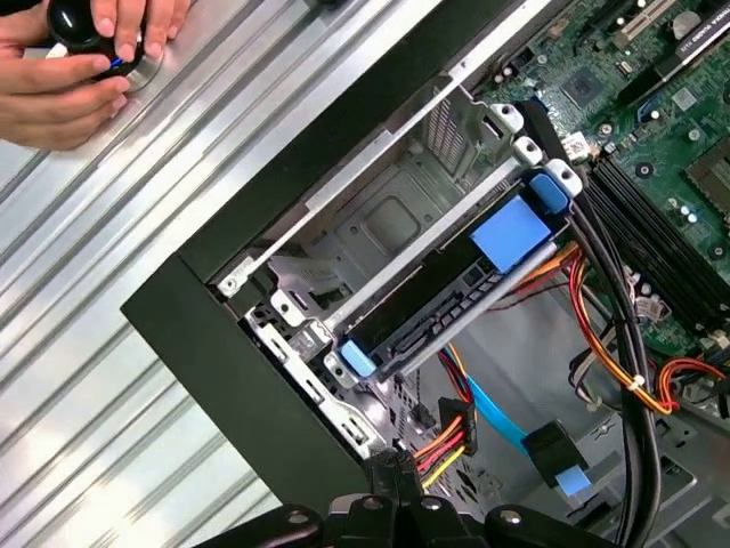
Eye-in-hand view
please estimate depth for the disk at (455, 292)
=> 19.3 centimeters
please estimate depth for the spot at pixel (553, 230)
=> 19.3 centimeters
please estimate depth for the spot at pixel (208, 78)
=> 36.1 centimeters
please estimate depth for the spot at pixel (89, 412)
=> 38.1 centimeters
